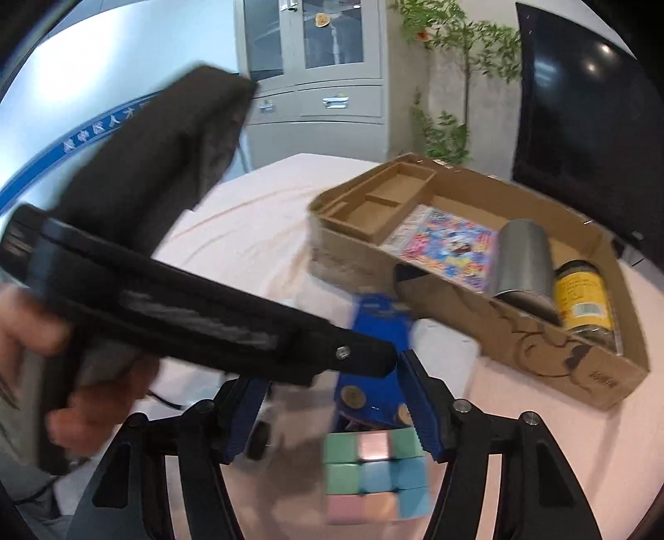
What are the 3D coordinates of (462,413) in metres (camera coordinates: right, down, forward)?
(0.044, 0.042, 0.069)

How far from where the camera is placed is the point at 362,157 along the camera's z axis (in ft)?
2.610

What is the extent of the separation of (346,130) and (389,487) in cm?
92.0

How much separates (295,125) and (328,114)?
17.4cm

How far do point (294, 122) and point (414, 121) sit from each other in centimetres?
46.9

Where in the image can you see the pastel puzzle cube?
(376, 474)

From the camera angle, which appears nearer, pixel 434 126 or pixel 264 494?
pixel 264 494

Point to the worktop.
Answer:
[257, 233]

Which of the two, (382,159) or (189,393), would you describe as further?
(382,159)

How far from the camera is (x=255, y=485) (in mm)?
127

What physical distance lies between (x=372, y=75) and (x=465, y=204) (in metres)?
0.564

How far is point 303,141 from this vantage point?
0.892 metres

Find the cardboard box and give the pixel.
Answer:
(540, 345)

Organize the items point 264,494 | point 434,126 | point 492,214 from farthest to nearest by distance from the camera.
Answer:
point 434,126
point 492,214
point 264,494

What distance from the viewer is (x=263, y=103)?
0.888m

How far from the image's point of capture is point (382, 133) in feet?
2.300

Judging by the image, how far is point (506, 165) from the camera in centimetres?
73.5

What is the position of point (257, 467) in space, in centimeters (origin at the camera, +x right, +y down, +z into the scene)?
(-5.0, 12.6, 13.7)

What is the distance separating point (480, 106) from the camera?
0.669m

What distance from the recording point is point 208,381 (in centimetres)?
18.9
